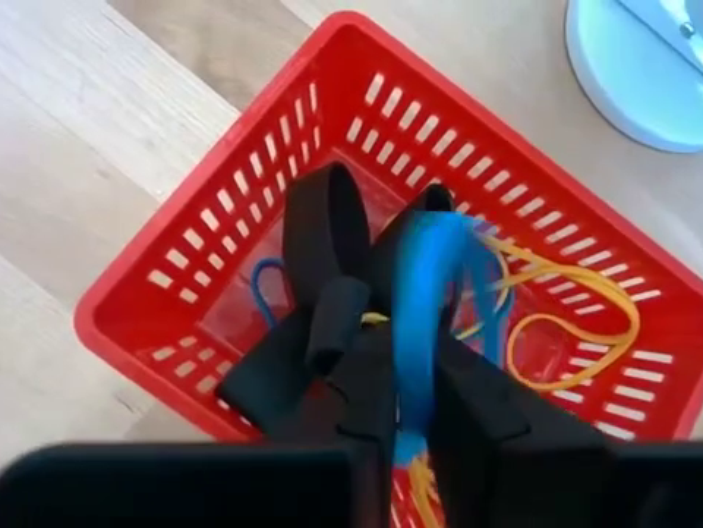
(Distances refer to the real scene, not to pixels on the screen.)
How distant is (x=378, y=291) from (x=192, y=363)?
57mm

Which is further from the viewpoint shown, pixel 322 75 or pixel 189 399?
pixel 322 75

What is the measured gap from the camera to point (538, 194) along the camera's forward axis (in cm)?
14.8

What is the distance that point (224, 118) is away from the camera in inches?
7.23

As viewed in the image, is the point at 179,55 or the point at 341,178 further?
the point at 179,55

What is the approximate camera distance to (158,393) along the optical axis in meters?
0.113

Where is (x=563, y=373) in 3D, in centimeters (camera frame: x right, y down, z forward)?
(8.3, 4.3, 18.3)

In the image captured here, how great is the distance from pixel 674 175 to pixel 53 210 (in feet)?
0.848

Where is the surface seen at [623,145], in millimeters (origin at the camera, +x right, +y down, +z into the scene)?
(124, -54, 212)

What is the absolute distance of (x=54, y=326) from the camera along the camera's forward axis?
6.41 inches

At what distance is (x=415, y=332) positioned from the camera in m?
0.087

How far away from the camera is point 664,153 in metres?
0.215

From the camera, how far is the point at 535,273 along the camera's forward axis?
16.9cm

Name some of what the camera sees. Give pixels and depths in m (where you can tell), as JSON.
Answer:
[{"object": "blue rubber band", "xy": [422, 294]}, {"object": "red basket", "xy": [192, 264], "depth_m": 0.141}]

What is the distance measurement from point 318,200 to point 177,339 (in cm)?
6.1

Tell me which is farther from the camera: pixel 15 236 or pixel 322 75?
pixel 15 236

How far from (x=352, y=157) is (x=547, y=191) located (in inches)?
2.94

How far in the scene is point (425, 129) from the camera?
182 mm
